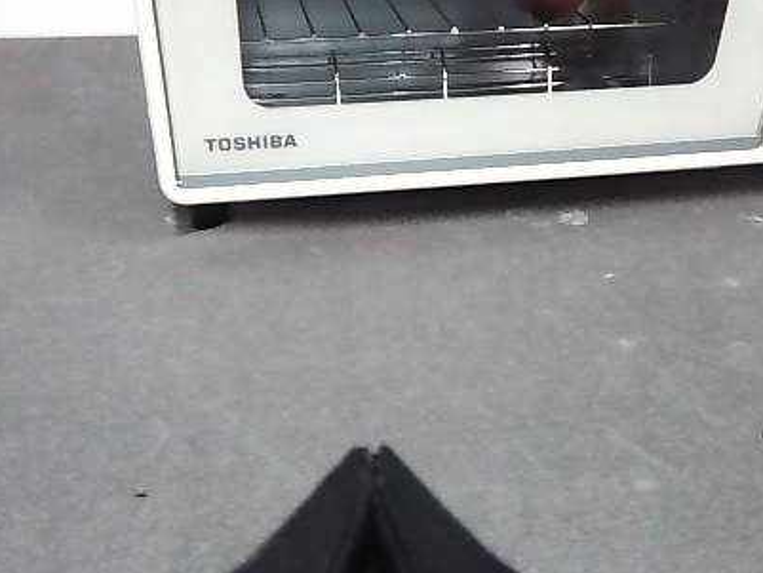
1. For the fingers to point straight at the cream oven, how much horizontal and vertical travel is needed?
1.9 in right / 1.4 in up
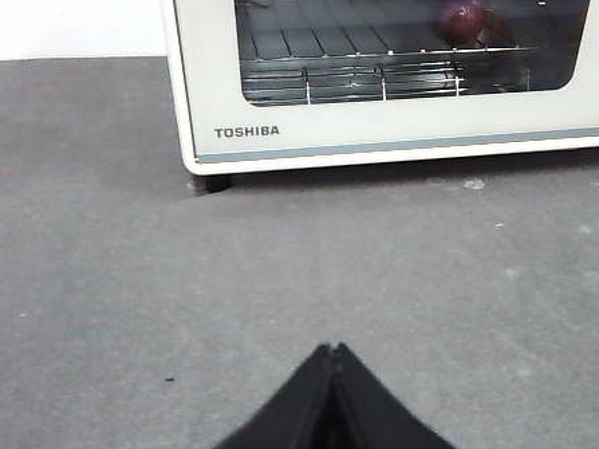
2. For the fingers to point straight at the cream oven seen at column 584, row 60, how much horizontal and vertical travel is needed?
6.5 in right / 1.6 in up
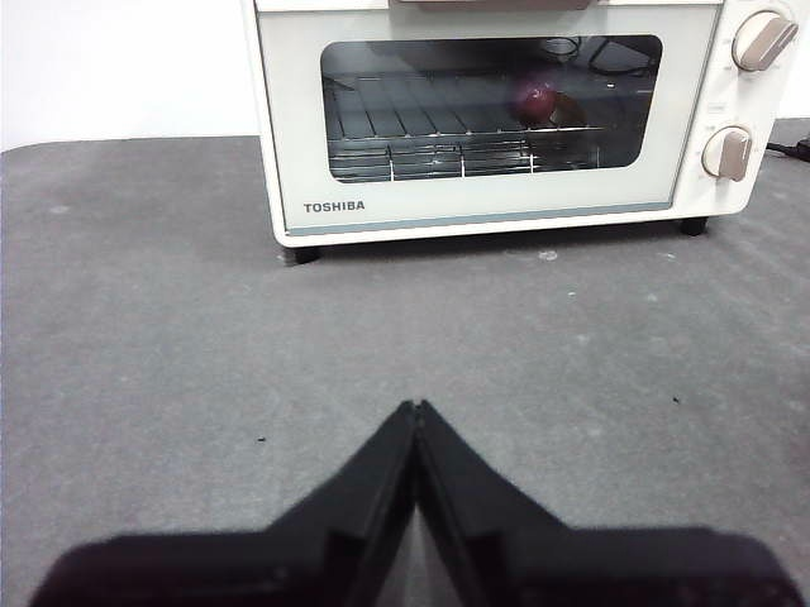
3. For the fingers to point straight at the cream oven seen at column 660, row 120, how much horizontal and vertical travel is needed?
6.6 in right / 2.0 in up
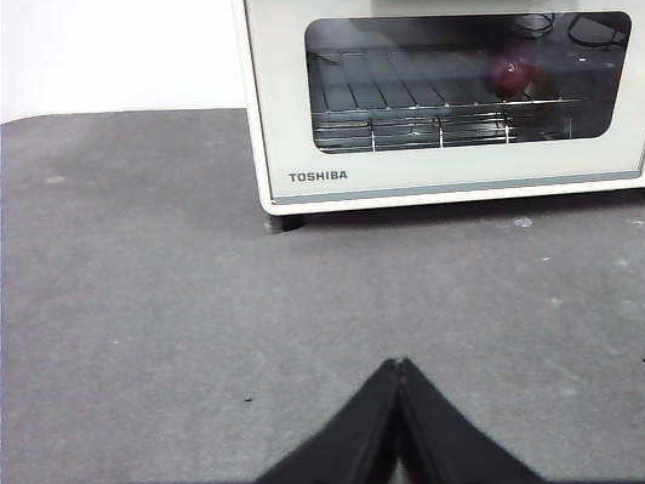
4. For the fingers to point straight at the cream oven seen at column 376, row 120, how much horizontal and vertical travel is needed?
0.6 in left / 1.2 in up
